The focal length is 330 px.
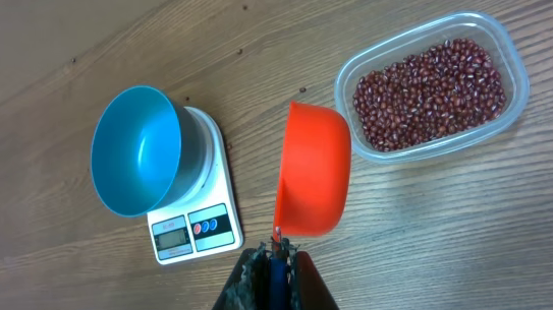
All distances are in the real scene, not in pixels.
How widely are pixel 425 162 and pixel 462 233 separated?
8.0 cm

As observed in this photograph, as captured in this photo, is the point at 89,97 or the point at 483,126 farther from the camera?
the point at 89,97

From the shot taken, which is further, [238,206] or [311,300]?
[238,206]

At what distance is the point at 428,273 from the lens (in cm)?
33.9

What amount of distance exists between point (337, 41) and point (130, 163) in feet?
1.12

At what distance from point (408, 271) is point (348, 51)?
0.871 feet

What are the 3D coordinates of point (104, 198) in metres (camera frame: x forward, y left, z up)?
(0.439, 0.225, -0.057)

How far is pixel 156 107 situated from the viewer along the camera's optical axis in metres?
0.46

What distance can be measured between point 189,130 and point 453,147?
0.951 ft

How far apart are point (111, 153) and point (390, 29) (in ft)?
1.34

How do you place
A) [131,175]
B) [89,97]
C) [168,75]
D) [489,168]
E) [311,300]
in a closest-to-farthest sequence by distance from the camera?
1. [311,300]
2. [489,168]
3. [131,175]
4. [168,75]
5. [89,97]

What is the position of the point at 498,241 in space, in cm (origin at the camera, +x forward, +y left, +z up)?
(31.3, -21.5, -8.4)

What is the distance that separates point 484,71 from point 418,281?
0.22m

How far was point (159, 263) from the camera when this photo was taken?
0.52m

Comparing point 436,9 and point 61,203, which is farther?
point 61,203

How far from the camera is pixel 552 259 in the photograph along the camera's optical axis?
11.50 inches

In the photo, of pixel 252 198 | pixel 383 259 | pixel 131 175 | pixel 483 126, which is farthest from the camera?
pixel 131 175

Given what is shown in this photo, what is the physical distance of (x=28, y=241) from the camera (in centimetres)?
69.0

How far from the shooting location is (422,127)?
12.51 inches

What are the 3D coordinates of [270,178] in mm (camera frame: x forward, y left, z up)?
(439, 8, -31)

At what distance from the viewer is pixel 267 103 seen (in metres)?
0.46

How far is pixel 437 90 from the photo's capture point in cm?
31.3

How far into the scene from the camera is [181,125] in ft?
1.28
